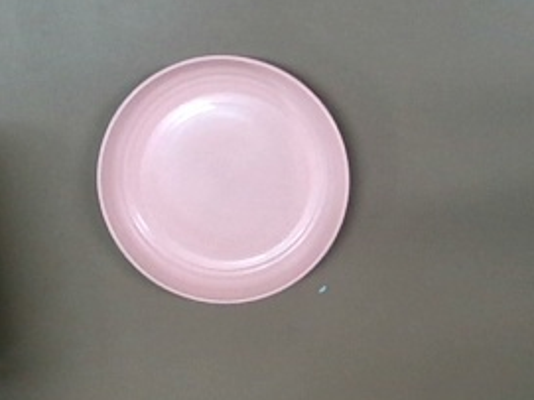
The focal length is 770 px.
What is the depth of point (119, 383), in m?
0.66
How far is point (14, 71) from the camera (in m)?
0.61
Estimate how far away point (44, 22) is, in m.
0.61
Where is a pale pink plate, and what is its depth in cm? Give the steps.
Pixel: (221, 166)
Edge pixels: (99, 179), (347, 179)
Size in the image = 347 − 99 = 248 px
True size ≈ 19.7 cm
Depth = focal length × true size / size in the image = 770 × 19.7 / 248 = 61.2 cm
